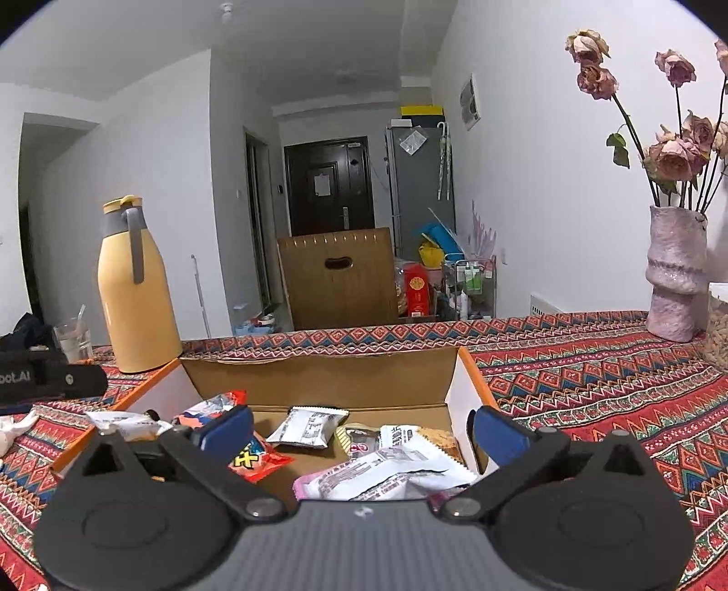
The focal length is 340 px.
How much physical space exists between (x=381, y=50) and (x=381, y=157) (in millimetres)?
1806

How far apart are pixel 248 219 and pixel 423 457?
3.45 m

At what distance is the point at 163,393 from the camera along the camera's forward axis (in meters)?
0.31

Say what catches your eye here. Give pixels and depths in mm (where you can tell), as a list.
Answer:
- pink vase (676, 277)
- crumpled white-and-pink packet (387, 473): 161 mm
- red packet (257, 462): 217 mm
- small white packet (310, 425): 308 mm
- dark door (328, 182): 4406 mm
- grey fridge (419, 182): 2737 mm

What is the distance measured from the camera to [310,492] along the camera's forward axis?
0.17 meters

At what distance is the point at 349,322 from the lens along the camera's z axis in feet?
3.77

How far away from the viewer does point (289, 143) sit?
4.18 m

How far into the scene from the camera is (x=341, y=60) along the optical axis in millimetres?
2717

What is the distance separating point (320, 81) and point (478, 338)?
4.07m

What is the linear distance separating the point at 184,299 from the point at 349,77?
307.9 cm

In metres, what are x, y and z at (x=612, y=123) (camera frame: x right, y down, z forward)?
(0.692, -0.575, 0.623)

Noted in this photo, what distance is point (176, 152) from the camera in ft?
7.34

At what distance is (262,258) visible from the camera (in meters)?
3.59

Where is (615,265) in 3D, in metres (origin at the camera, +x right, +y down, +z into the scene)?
(0.727, -0.182, 0.775)

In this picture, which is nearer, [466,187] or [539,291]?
[539,291]

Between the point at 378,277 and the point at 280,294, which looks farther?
the point at 280,294

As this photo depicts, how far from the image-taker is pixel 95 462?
0.06 meters
